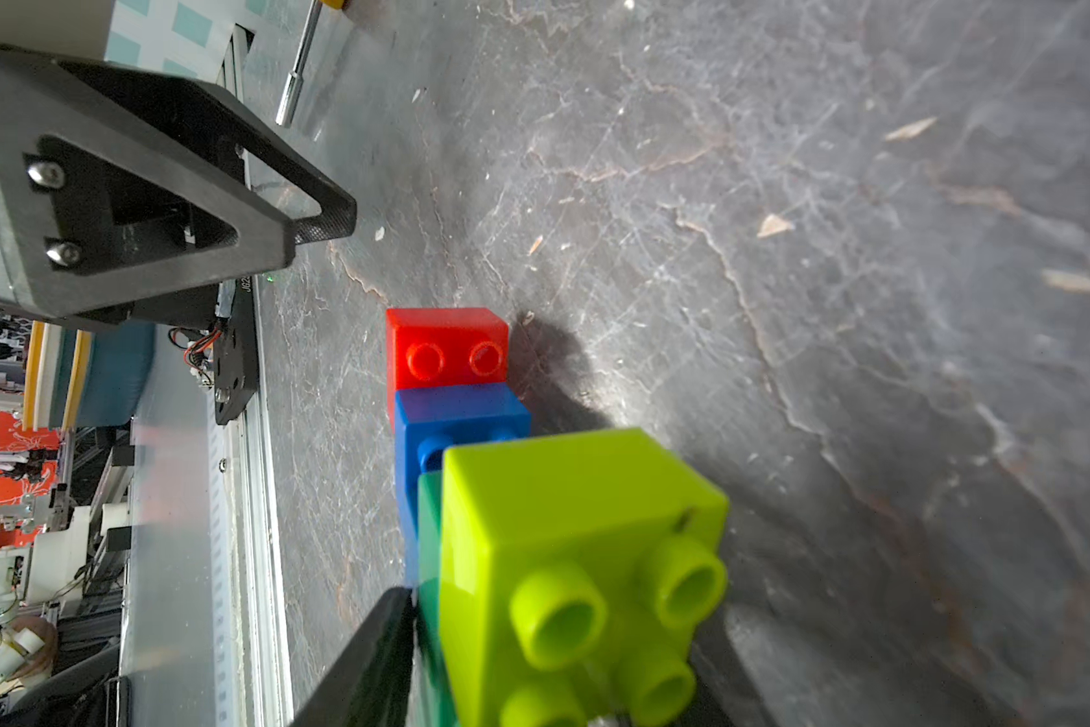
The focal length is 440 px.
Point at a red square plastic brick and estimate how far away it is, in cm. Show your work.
Location: (444, 345)
Opposite edges: (388, 367), (507, 365)
Span in the image = √((507 - 388)² + (367 - 365)²) = 119 px
Actual span ≈ 3.2 cm
Depth = focal length × actual span / span in the image = 440 × 3.2 / 119 = 11.8 cm
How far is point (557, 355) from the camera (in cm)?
12.6
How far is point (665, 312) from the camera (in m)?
0.10
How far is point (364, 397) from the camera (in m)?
0.20
